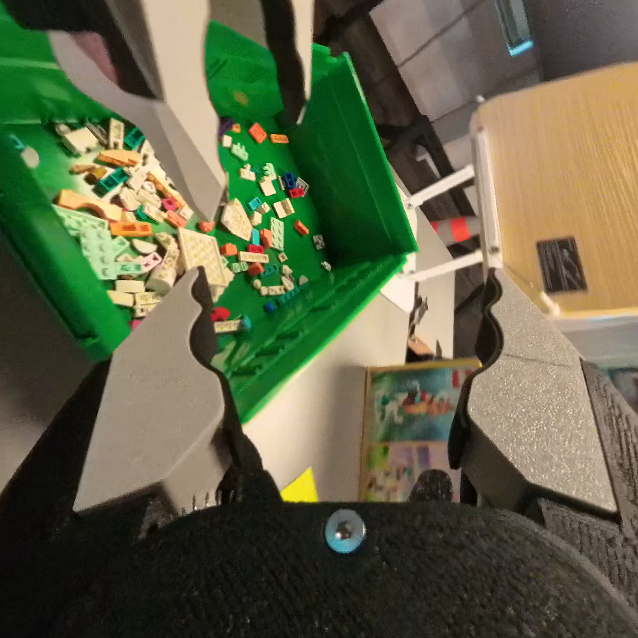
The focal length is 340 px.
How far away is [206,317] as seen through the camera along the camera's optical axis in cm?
10.9

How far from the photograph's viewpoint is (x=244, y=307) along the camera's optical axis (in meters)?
0.31

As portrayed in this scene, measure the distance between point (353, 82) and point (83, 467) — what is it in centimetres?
37.1

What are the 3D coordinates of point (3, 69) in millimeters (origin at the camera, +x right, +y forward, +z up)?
(-152, 172, 123)

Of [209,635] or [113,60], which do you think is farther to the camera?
[113,60]

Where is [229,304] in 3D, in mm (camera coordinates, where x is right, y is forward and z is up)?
(-74, 299, 15)

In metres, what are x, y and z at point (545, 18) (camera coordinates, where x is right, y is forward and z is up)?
(0.674, 0.895, 0.898)

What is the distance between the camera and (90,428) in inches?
2.98

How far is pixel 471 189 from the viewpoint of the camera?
8.618 ft

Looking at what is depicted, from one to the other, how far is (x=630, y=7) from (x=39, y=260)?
145.9 centimetres

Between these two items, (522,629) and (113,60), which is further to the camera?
(113,60)

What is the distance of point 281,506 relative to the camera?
0.186 feet

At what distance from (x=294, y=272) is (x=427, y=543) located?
0.33 m

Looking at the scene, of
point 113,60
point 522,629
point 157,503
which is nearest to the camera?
point 522,629

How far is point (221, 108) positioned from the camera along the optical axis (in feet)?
0.98

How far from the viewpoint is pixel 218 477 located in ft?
0.26

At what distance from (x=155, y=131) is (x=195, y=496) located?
109mm

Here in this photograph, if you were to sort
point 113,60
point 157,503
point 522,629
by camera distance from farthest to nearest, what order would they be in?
point 113,60 > point 157,503 > point 522,629

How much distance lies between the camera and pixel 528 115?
42.8 centimetres

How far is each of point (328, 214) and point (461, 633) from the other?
39.1 cm

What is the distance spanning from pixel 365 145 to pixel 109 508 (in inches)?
14.22

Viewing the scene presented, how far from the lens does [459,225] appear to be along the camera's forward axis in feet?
4.64
